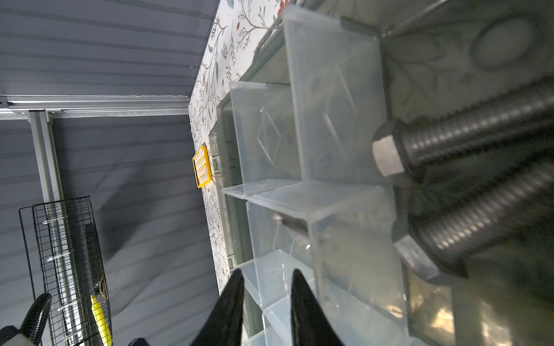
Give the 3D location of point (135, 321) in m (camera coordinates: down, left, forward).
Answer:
(0.445, 0.409, 0.601)

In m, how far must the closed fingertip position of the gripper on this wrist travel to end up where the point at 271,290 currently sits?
0.050

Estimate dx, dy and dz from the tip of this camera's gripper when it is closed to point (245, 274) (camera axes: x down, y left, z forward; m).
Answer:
(0.038, 0.018, 0.079)

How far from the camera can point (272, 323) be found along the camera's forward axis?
12.1cm

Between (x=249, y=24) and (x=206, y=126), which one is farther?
(x=206, y=126)

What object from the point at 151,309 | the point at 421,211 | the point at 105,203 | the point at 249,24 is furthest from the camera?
the point at 151,309

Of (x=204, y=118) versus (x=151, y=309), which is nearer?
(x=204, y=118)

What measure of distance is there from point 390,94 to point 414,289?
0.304 feet

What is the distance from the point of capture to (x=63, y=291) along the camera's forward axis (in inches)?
19.97

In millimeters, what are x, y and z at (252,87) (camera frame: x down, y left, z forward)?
(-52, 10, 132)

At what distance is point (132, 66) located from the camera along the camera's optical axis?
454mm

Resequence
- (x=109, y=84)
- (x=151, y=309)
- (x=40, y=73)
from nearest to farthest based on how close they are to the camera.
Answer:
(x=40, y=73), (x=109, y=84), (x=151, y=309)

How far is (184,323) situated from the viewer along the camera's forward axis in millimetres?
665

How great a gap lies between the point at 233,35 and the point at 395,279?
0.279 meters

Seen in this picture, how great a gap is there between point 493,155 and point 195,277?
2.598 feet

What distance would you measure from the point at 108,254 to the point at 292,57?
752 millimetres

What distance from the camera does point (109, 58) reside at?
16.24 inches

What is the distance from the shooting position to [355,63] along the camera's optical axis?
0.278ft

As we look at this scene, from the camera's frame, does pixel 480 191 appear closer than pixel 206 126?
Yes

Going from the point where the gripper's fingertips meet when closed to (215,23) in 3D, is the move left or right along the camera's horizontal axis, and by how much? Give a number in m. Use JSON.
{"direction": "left", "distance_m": 0.078}

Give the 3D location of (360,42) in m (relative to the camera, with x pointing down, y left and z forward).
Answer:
(-0.053, -0.042, 0.087)

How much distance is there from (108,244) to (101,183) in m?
0.171

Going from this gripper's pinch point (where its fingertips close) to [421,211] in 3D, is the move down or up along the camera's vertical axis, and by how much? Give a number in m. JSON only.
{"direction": "up", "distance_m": 0.032}

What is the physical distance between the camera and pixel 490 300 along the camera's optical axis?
75 millimetres

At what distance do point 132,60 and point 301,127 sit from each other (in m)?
0.524

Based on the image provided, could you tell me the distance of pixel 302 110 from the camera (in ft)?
0.230

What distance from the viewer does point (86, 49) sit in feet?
1.224
